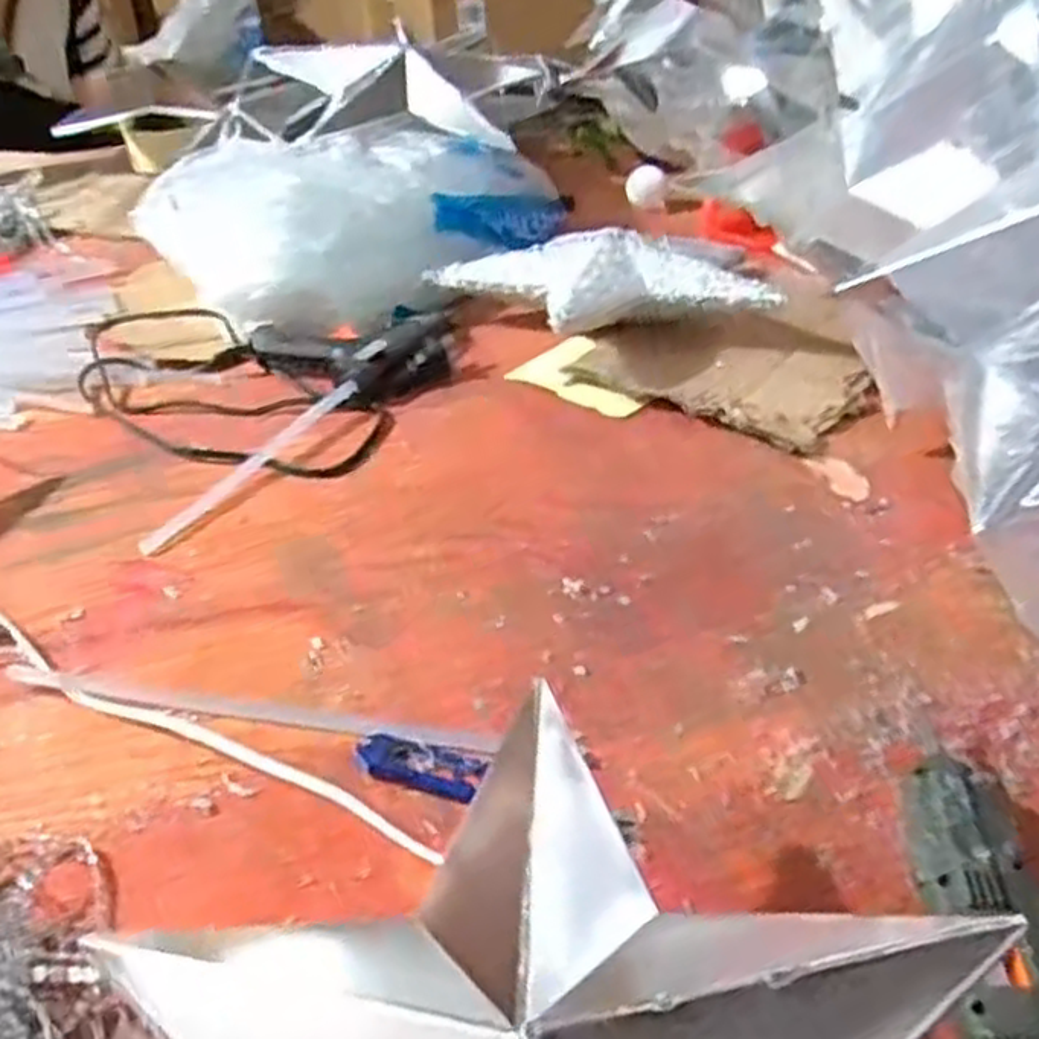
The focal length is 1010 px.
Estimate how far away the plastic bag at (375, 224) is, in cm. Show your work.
Edges: (147, 244), (560, 194)
Real span ≈ 33.9 cm
Span in pixels = √((560 − 147)² + (244 − 194)²) = 416 px
Distance = focal length × real span ÷ span in pixels = 1010 × 33.9 ÷ 416 = 82.3 cm
